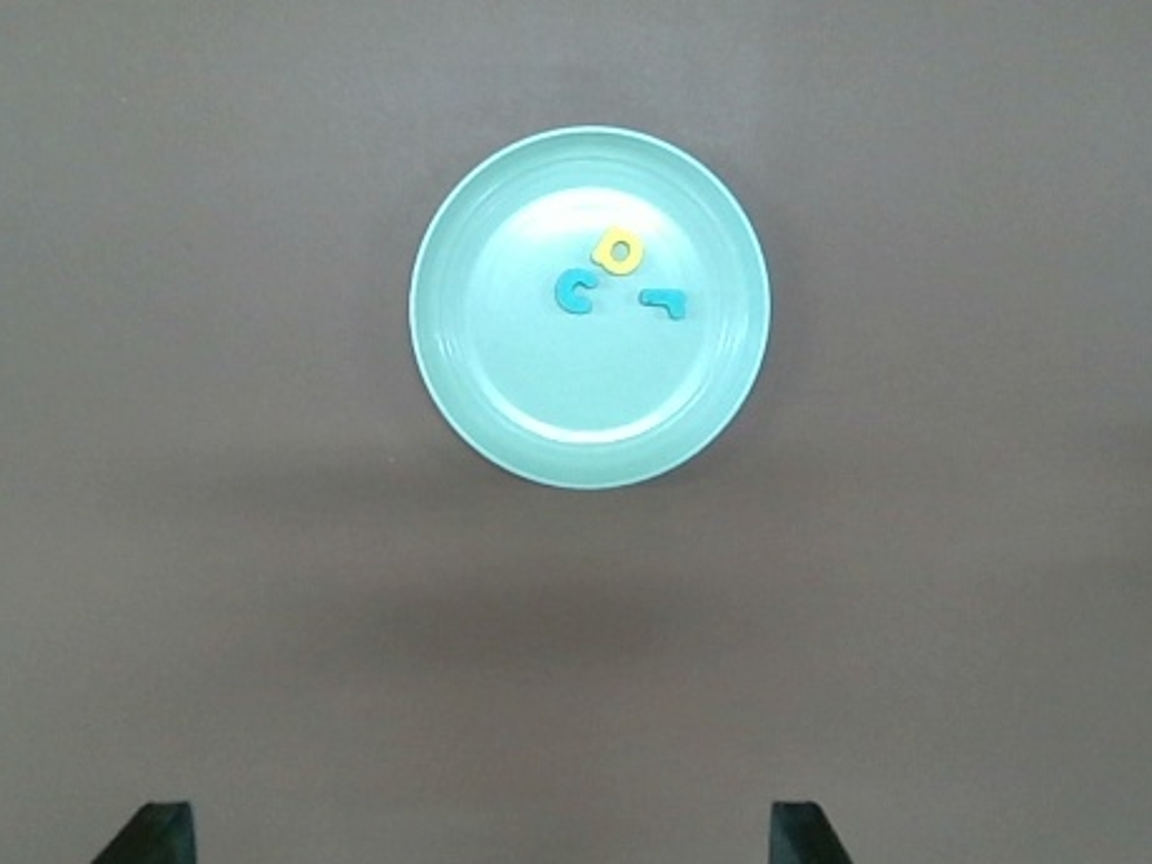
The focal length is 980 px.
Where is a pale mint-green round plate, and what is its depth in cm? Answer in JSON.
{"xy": [593, 280], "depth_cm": 54.6}
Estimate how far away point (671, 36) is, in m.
0.528
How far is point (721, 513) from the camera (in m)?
0.581
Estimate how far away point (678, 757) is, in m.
0.612
